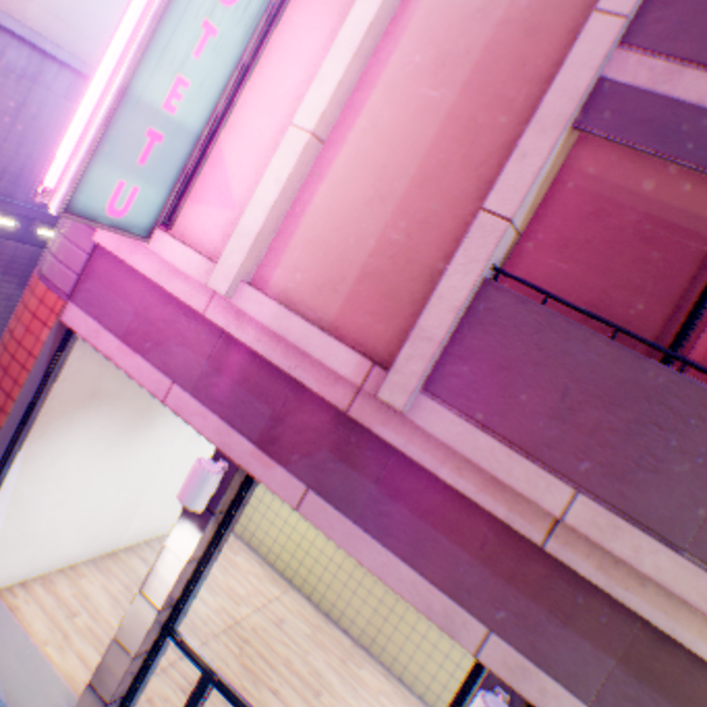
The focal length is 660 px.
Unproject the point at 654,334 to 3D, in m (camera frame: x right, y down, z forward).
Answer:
(2.57, -0.24, 6.49)

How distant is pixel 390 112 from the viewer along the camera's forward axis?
6.09 metres

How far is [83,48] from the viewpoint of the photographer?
10706 mm

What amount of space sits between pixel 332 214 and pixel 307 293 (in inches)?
30.9

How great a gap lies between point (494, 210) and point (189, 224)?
3.11 m

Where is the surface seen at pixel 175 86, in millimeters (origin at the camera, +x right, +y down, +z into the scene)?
(-1617, -2451, 5605)

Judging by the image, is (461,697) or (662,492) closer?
(662,492)

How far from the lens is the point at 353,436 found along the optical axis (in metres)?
6.17

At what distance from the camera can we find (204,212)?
6.70 metres

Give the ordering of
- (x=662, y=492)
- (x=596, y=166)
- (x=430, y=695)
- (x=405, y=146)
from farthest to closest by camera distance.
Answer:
(x=430, y=695) → (x=596, y=166) → (x=405, y=146) → (x=662, y=492)

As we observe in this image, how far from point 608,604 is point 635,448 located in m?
1.16

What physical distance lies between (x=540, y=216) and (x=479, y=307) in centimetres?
170

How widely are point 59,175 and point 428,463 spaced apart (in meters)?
3.93

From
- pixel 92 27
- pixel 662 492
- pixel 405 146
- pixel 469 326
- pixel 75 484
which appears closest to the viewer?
pixel 662 492

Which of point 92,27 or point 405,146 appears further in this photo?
point 92,27

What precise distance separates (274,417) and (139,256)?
7.49 ft

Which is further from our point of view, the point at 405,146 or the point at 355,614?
the point at 355,614

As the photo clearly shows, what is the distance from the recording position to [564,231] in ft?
22.1

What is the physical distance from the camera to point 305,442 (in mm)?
6311

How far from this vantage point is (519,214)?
5.59 metres

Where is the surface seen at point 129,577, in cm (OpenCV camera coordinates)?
(-381, 369, 1132)

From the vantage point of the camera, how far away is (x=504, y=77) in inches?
228

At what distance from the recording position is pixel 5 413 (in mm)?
7457
